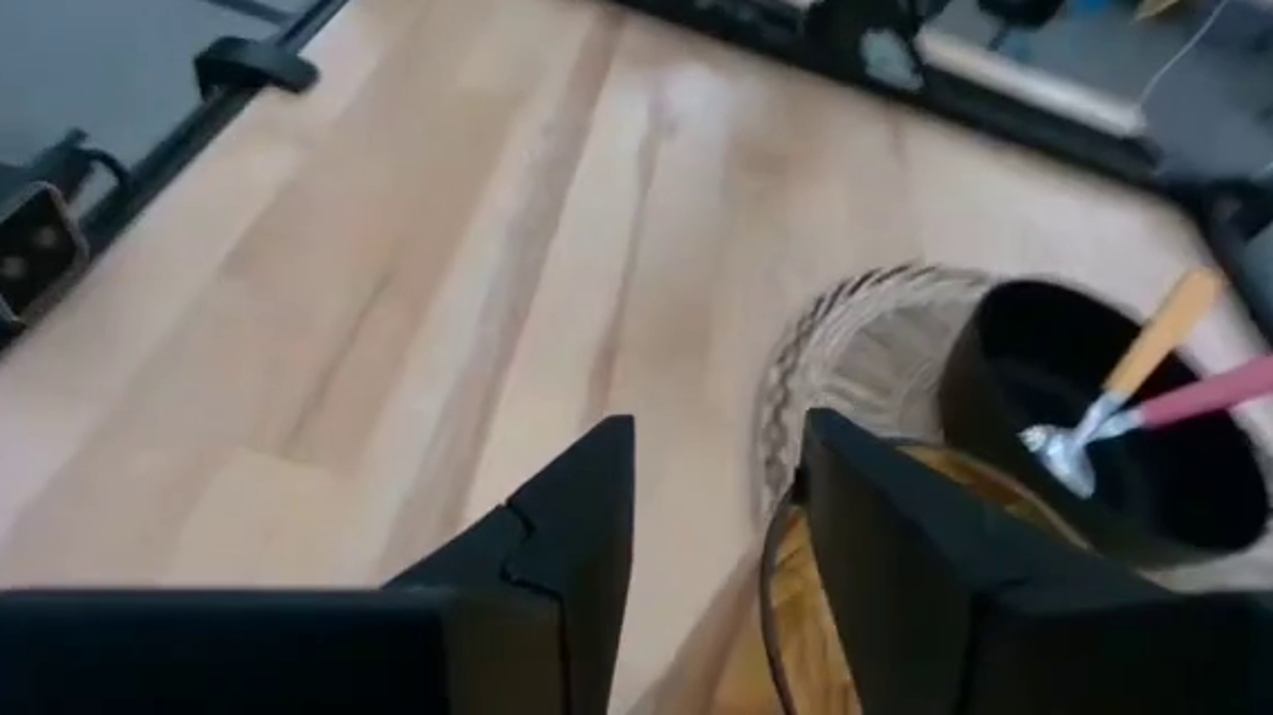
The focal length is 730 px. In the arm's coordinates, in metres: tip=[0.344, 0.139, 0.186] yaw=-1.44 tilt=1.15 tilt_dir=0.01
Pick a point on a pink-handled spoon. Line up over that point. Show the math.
Pink-handled spoon: pixel (1236, 384)
Where the gripper would land: below the image
Offset right in the image ≈ 0.333 m
Offset up in the image ≈ 0.167 m
Image right, in the arm's axes = (cos(yaw), sin(yaw)) = (cos(-1.44), sin(-1.44)) = (0.130, -0.991)
Image up, in the arm's axes = (-sin(yaw), cos(yaw)) = (0.991, 0.130)
Move = offset right × image right + offset up × image up = 0.333 × (0.130, -0.991) + 0.167 × (0.991, 0.130) = (0.209, -0.308) m
Goal = tip + move = (0.344, 0.139) + (0.209, -0.308) = (0.553, -0.169) m
Length of the move = √(0.209² + (-0.308)²) = 0.372 m
Lined up before moving (within 0.02 m)? 0.372 ≥ 0.02, so no
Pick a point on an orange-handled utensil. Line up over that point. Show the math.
Orange-handled utensil: pixel (1162, 335)
Where the gripper would land: below the image
Offset right in the image ≈ 0.311 m
Offset up in the image ≈ 0.200 m
Image right, in the arm's axes = (cos(yaw), sin(yaw)) = (cos(-1.44), sin(-1.44)) = (0.130, -0.991)
Image up, in the arm's axes = (-sin(yaw), cos(yaw)) = (0.991, 0.130)
Move = offset right × image right + offset up × image up = 0.311 × (0.130, -0.991) + 0.200 × (0.991, 0.130) = (0.239, -0.282) m
Goal = tip + move = (0.344, 0.139) + (0.239, -0.282) = (0.583, -0.143) m
Length of the move = √(0.239² + (-0.282)²) = 0.370 m
Lined up before moving (within 0.02 m)? 0.370 ≥ 0.02, so no
